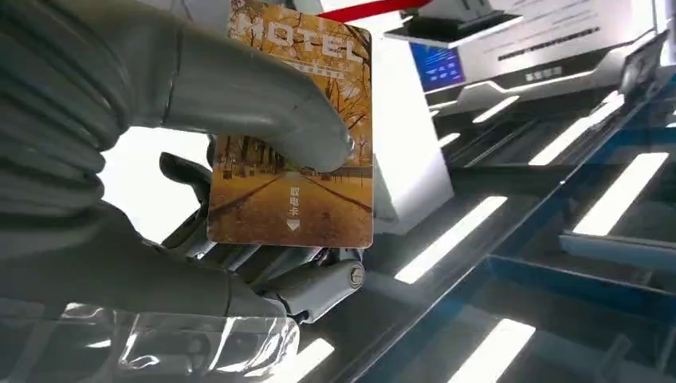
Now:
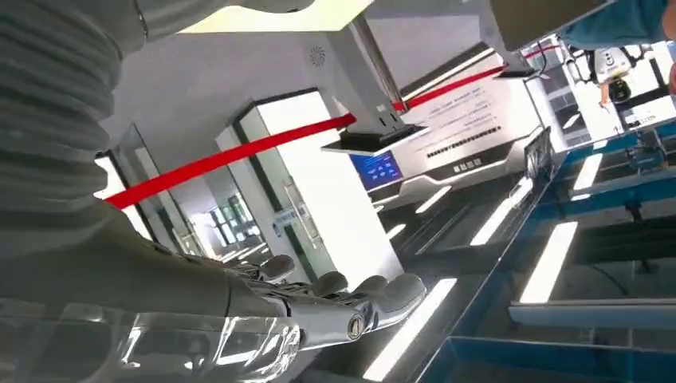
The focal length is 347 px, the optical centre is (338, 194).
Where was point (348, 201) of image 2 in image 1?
[403, 102]
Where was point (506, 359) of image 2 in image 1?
[544, 284]
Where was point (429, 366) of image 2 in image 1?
[462, 279]
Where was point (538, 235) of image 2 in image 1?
[613, 163]
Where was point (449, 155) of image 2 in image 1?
[524, 60]
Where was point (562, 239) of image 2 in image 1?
[642, 171]
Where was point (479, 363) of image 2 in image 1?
[514, 283]
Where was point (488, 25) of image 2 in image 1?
out of view
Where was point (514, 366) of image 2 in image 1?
[551, 292]
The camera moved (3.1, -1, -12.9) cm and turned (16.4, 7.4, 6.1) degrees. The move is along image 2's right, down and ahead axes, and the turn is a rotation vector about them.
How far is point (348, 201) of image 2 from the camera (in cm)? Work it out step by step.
In image 1: (403, 102)
Lens distortion: small
With the camera's turn undone = (403, 102) rotated by (-16.4, -7.4, -6.1) degrees = (351, 200)
Parallax in x = 351 - 348 = 3 px, too small to triangulate
Depth by eye ~ 379.4 cm
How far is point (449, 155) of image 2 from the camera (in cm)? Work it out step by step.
In image 1: (524, 60)
Lens distortion: small
With the camera's turn undone = (524, 60) rotated by (-16.4, -7.4, -6.1) degrees = (451, 155)
Parallax in x = 451 - 449 = 2 px, too small to triangulate
Depth by eye ~ 632.8 cm
